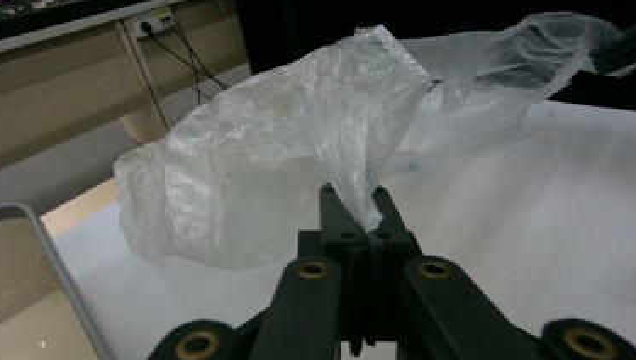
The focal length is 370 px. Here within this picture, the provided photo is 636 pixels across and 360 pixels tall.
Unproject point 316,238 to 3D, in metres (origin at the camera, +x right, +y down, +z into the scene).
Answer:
(0.000, 0.015, 0.095)

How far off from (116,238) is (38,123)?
1.332m

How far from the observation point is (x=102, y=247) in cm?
35.9

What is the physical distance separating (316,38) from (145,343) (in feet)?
4.621

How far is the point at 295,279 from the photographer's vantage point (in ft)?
0.230

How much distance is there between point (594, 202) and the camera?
31.2 centimetres

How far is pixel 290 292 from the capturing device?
0.066 m

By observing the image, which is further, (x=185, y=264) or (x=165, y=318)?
(x=185, y=264)

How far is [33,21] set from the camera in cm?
102.2

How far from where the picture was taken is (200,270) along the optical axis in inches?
12.31

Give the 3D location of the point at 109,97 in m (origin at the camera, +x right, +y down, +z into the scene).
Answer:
(-0.857, -0.338, 1.514)

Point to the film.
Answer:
(318,141)

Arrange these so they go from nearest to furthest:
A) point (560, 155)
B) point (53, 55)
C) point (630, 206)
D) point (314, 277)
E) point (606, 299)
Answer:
point (314, 277) < point (606, 299) < point (630, 206) < point (560, 155) < point (53, 55)

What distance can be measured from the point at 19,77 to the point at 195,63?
2.151ft

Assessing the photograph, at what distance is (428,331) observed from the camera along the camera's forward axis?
0.062m

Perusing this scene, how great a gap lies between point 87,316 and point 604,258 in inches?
13.21

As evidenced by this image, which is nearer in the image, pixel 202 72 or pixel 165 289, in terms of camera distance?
pixel 165 289

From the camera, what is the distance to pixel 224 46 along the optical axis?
177.2 cm
